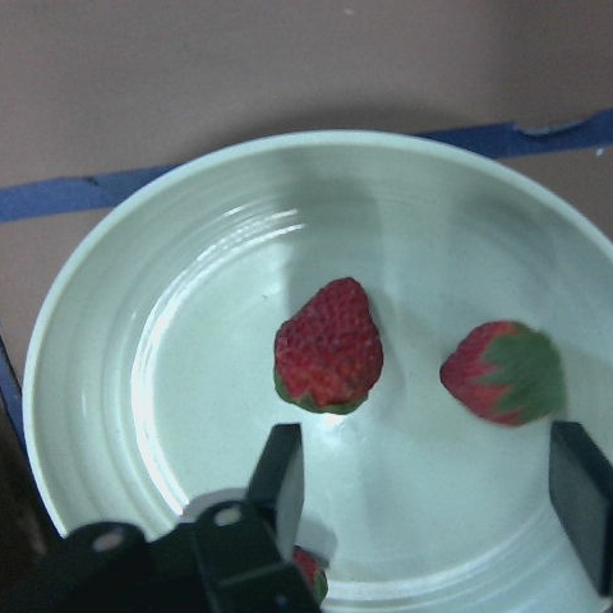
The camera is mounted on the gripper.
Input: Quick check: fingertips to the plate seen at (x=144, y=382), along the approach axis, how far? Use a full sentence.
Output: Along where the gripper points, the separation between its tips and the plate is 1.3 inches.
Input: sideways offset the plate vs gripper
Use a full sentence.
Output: The lateral move that lines the hand up with the plate is 3.5 inches left.
